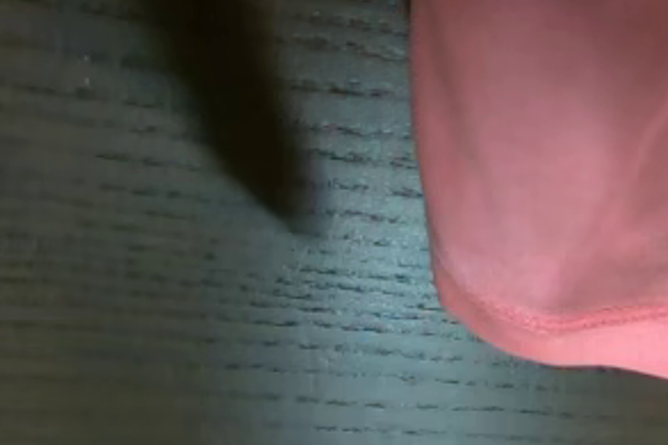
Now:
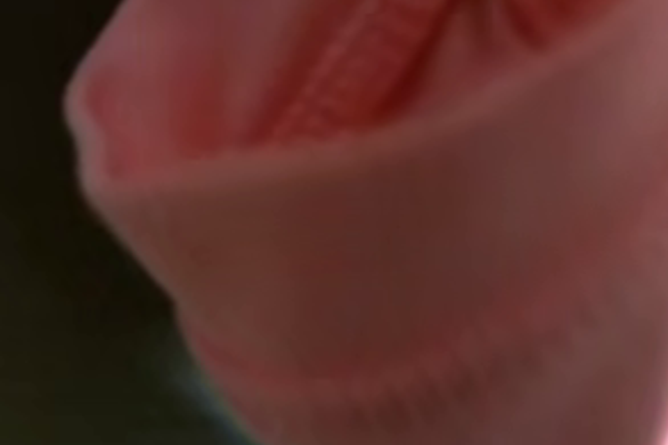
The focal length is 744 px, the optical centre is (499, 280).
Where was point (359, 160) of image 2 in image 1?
out of view
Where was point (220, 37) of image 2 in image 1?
out of view
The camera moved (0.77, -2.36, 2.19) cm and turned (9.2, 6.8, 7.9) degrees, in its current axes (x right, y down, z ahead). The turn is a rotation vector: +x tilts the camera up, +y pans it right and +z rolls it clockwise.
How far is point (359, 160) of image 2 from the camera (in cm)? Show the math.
Match in image 1: out of view, so can't triangulate
Depth by eye ≈ 6.5 cm
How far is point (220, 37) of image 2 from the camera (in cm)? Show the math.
Match in image 1: out of view, so can't triangulate
Depth by eye ≈ 5.9 cm
